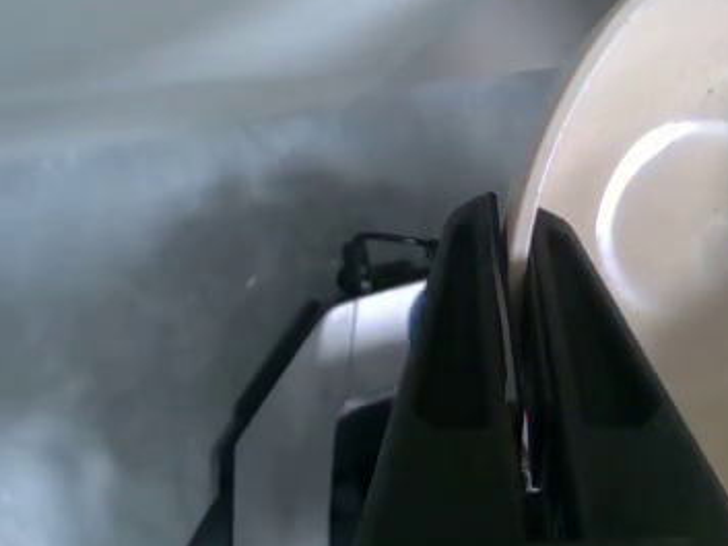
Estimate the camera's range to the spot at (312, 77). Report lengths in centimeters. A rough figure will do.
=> Its depth is about 60 centimeters.
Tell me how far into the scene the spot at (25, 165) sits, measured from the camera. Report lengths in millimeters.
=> I'd say 717 millimeters.
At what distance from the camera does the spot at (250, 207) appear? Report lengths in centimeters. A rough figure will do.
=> Looks like 79 centimeters.
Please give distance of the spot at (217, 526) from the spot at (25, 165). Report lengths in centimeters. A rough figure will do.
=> Just about 40 centimeters.
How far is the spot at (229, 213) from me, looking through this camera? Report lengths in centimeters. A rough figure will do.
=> Maybe 79 centimeters.
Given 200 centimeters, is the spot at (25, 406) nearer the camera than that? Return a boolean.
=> true
